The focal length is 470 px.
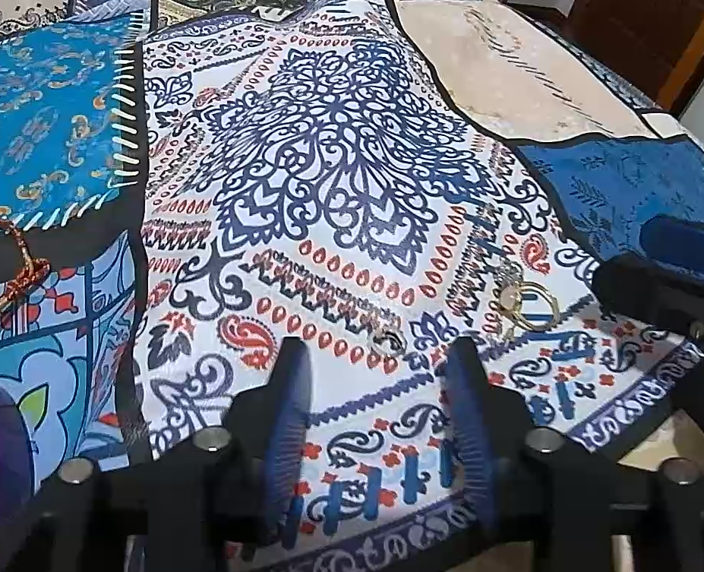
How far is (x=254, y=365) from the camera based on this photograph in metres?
0.126

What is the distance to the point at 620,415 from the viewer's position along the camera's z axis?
116mm

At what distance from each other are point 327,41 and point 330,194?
11.6 centimetres

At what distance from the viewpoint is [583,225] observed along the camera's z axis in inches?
7.00

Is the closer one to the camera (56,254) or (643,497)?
(643,497)

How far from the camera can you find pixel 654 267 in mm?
116

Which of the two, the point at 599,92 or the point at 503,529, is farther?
the point at 599,92

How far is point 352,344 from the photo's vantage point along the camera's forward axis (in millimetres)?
136

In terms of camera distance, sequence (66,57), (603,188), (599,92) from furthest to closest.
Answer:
(599,92) → (66,57) → (603,188)

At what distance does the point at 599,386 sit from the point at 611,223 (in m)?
0.089

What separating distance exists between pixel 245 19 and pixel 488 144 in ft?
0.613

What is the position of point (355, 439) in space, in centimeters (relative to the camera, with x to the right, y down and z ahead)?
(0.0, 4.0, 11.8)

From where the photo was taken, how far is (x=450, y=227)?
0.160m

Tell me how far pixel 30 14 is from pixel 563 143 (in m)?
0.520

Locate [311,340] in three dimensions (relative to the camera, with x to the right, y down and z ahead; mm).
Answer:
(-12, 16, 134)

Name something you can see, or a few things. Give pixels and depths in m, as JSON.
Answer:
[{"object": "bedspread", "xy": [349, 140], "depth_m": 0.168}]

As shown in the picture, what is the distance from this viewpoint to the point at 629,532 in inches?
2.59

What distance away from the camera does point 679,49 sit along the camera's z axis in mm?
1257
